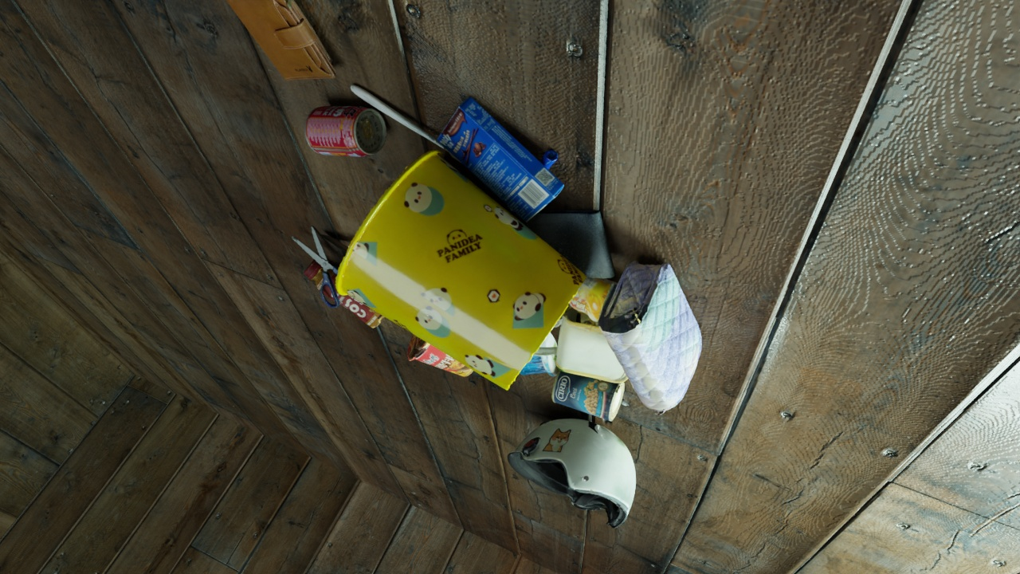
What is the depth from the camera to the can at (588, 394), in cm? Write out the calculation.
Edge pixels: (552, 391), (621, 403)
Actual span across the view ≈ 12.3 cm
Apparent span = √((621 − 552)² + (403 − 391)²) = 70 px
Focal length ≈ 730 px
Depth = focal length × actual span ÷ apparent span = 730 × 12.3 ÷ 70 = 128.3 cm
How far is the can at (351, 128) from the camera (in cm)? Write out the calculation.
Edge pixels: (305, 131), (386, 131)
Actual span across the view ≈ 10.9 cm
Apparent span = 386 − 305 = 81 px
Depth = focal length × actual span ÷ apparent span = 730 × 10.9 ÷ 81 = 98.2 cm
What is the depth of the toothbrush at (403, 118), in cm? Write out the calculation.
Edge pixels: (351, 85), (446, 148)
Actual span across the view ≈ 14.9 cm
Apparent span = √((446 − 351)² + (148 − 85)²) = 114 px
Depth = focal length × actual span ÷ apparent span = 730 × 14.9 ÷ 114 = 95.4 cm
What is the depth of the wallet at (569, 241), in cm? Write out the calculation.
Edge pixels: (528, 225), (603, 225)
Actual span across the view ≈ 10.3 cm
Apparent span = 603 − 528 = 75 px
Depth = focal length × actual span ÷ apparent span = 730 × 10.3 ÷ 75 = 100.3 cm
